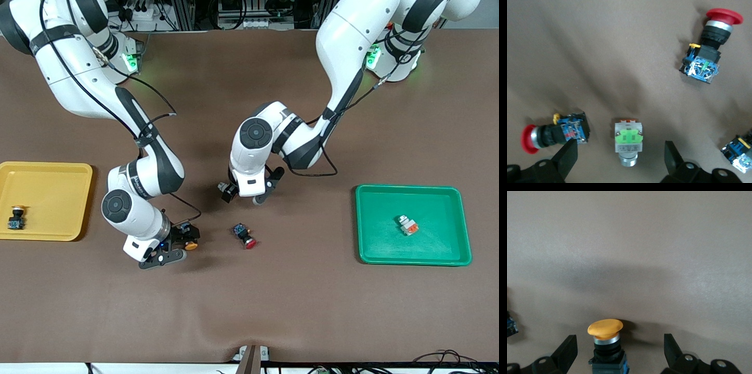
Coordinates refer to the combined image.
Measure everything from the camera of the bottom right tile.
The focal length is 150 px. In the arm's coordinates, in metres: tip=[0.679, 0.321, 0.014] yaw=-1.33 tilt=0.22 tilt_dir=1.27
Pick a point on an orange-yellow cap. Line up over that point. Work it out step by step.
Orange-yellow cap: pixel (605, 327)
Going straight down, the gripper lands at: (620, 336)
Gap right in the picture ≈ -0.013 m
Gap up in the picture ≈ 0.014 m
Picture right, in the arm's axes = (cos(yaw), sin(yaw)) = (cos(-1.33), sin(-1.33)) = (0.238, -0.971)
Picture up, in the arm's axes = (-sin(yaw), cos(yaw)) = (0.971, 0.238)
Move = gap right × picture right + gap up × picture up = -0.013 × (0.238, -0.971) + 0.014 × (0.971, 0.238) = (0.011, 0.016) m
Target = tip + move = (0.679, 0.321) + (0.011, 0.016) = (0.690, 0.337) m
Distance to move = √(0.011² + 0.016²) = 0.019 m
Lined up before moving (within 0.02 m)? 0.019 < 0.02, so yes
